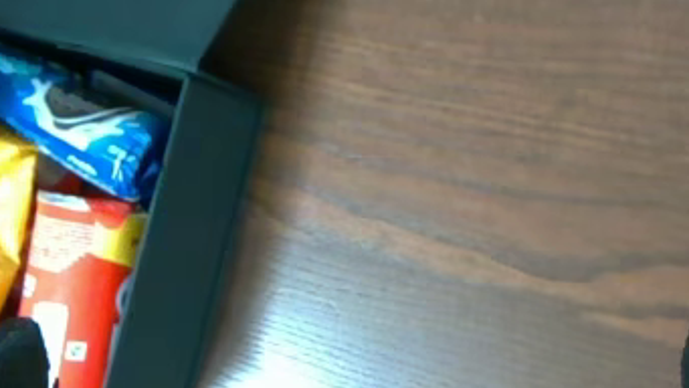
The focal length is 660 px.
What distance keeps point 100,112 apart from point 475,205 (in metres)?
0.188

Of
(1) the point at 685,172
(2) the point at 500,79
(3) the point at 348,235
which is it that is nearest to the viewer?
(1) the point at 685,172

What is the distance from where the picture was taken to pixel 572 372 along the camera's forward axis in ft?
1.035

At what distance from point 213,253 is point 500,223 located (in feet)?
0.494

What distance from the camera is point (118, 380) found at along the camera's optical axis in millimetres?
305

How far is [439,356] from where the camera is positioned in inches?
13.18

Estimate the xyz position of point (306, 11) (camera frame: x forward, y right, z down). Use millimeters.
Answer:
(361, -22, -103)

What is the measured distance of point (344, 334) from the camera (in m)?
0.350

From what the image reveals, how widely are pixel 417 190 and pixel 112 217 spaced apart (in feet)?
0.494

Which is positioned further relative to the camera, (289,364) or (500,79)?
(289,364)

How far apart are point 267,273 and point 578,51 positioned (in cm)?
20.0

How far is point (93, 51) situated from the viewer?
313mm

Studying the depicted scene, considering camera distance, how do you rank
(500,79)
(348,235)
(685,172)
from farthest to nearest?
1. (348,235)
2. (500,79)
3. (685,172)

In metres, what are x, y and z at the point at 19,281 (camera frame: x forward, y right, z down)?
(0.360, -0.175, 0.047)

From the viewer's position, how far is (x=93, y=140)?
30.2 cm

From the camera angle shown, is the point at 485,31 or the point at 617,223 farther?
the point at 485,31

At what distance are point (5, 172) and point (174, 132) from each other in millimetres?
105

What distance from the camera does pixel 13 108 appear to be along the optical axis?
0.321m

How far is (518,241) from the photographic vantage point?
12.76 inches

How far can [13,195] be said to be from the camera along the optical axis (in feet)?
1.126

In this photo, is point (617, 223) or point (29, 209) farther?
point (29, 209)

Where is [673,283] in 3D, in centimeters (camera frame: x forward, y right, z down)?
(30.3, 15.1, 4.1)

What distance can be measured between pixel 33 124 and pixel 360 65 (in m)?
0.167
